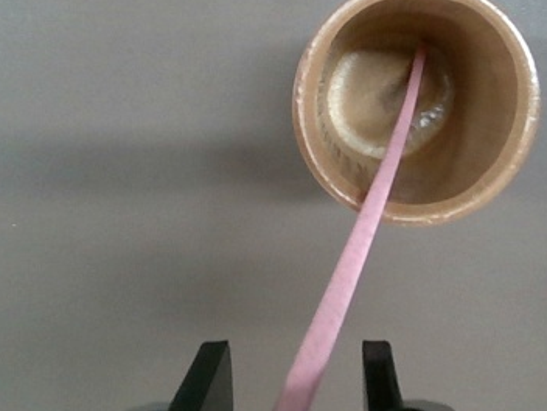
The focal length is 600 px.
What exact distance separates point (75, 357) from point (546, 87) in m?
0.303

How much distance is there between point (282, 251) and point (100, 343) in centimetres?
11.9

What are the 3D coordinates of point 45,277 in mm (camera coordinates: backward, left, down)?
(-358, 128, 40)

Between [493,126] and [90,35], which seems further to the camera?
[90,35]

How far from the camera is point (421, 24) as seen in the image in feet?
0.761

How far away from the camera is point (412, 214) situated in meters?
0.195

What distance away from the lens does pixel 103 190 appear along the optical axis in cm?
34.4

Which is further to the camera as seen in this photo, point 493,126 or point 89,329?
point 89,329

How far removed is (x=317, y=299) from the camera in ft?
1.118

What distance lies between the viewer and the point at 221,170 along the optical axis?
0.333 m

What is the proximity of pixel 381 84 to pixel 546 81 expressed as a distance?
9.9cm

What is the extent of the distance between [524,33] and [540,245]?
11.4 centimetres

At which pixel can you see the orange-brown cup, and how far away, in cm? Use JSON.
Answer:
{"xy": [504, 139], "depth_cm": 18.9}

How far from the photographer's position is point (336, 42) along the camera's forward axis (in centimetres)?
22.1

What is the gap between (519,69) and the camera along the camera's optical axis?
0.179 meters

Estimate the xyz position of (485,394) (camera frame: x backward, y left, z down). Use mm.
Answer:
(-339, -121, 107)

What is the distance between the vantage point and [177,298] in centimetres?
35.1

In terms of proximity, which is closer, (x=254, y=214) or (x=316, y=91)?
(x=316, y=91)
